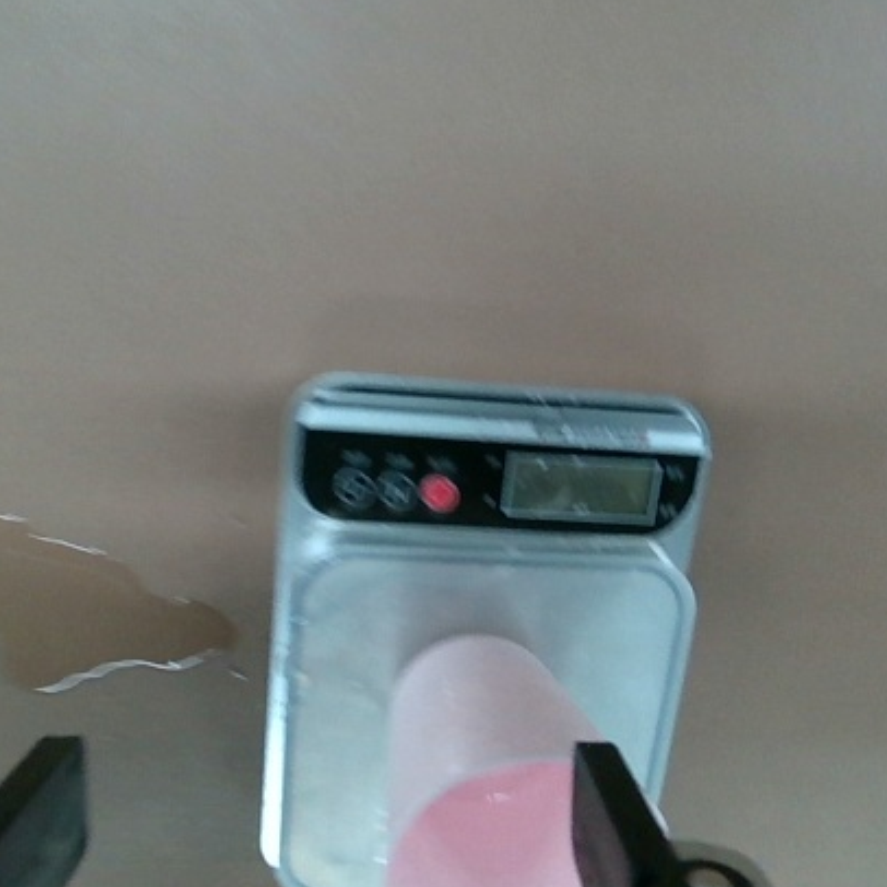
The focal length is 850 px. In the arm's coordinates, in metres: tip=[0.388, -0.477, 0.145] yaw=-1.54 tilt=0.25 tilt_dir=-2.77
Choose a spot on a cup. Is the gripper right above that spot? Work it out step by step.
Cup: at (481, 881)
Where the gripper would land: (320, 502)
Gap right in the image ≈ 0.036 m
Gap up in the image ≈ -0.065 m
Image right, in the arm's axes = (cos(yaw), sin(yaw)) = (cos(-1.54), sin(-1.54)) = (0.031, -1.000)
Image up, in the arm's axes = (-sin(yaw), cos(yaw)) = (1.000, 0.031)
Move = gap right × image right + gap up × image up = 0.036 × (0.031, -1.000) + (-0.065) × (1.000, 0.031) = (-0.064, -0.038) m
Target = tip + move = (0.388, -0.477) + (-0.064, -0.038) = (0.324, -0.515) m
Distance to move = √((-0.064)² + (-0.038)²) = 0.074 m
Lined up (within 0.02 m)? 0.074 ≥ 0.02, so no
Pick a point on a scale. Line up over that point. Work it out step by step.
Scale: at (521, 514)
Where the gripper would land: (320, 502)
Gap right in the image ≈ 0.069 m
Gap up in the image ≈ -0.008 m
Image right, in the arm's axes = (cos(yaw), sin(yaw)) = (cos(-1.54), sin(-1.54)) = (0.031, -1.000)
Image up, in the arm's axes = (-sin(yaw), cos(yaw)) = (1.000, 0.031)
Move = gap right × image right + gap up × image up = 0.069 × (0.031, -1.000) + (-0.008) × (1.000, 0.031) = (-0.006, -0.069) m
Target = tip + move = (0.388, -0.477) + (-0.006, -0.069) = (0.382, -0.546) m
Distance to move = √((-0.006)² + (-0.069)²) = 0.069 m
Lined up already (within 0.02 m)? 0.069 ≥ 0.02, so no
